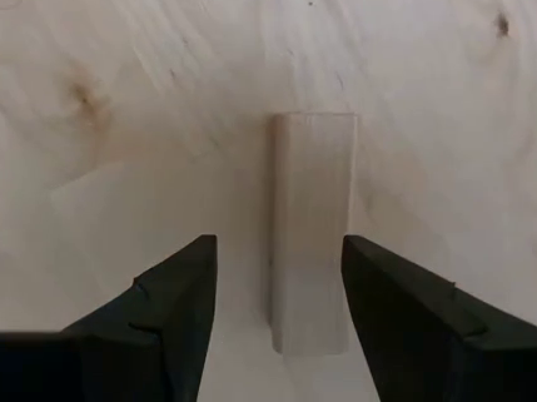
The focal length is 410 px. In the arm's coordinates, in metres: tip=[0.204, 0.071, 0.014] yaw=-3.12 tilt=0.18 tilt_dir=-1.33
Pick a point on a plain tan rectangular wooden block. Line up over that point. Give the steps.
Plain tan rectangular wooden block: pixel (313, 137)
Going straight down, the gripper lands at: (280, 223)
Gap right in the image: about 0.010 m
Gap up in the image: about 0.028 m
Image right, in the arm's axes = (cos(yaw), sin(yaw)) = (cos(-3.12), sin(-3.12)) = (-1.000, -0.022)
Image up, in the arm's axes = (-sin(yaw), cos(yaw)) = (0.022, -1.000)
Move = gap right * image right + gap up * image up = 0.010 * (-1.000, -0.022) + 0.028 * (0.022, -1.000) = (-0.009, -0.028) m
New position = tip + move = (0.204, 0.071) + (-0.009, -0.028) = (0.195, 0.043) m
Length of the move = sqrt((-0.009)^2 + (-0.028)^2) = 0.029 m
Lined up to begin with (within 0.02 m)? 0.029 >= 0.02, so no
